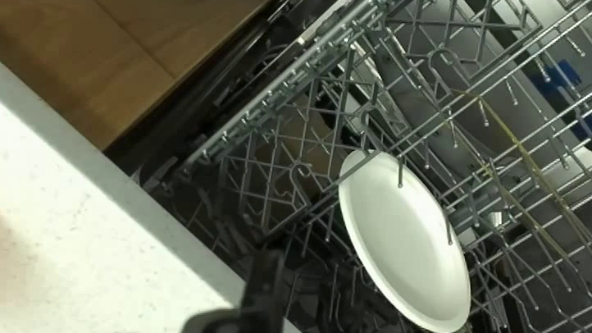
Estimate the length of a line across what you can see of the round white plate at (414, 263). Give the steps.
True size ≈ 16.1 cm
Edges: (364, 164), (452, 332)
Apparent size = sqrt((452 - 364)^2 + (332 - 164)^2) = 190 px
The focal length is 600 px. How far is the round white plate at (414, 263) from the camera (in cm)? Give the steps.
Depth = focal length * true size / apparent size = 600 * 16.1 / 190 = 50.8 cm
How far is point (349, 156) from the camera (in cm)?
52.6
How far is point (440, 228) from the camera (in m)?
0.573
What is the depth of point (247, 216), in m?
0.511
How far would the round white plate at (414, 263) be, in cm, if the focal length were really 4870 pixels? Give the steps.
Depth = focal length * true size / apparent size = 4870 * 16.1 / 190 = 412.7 cm
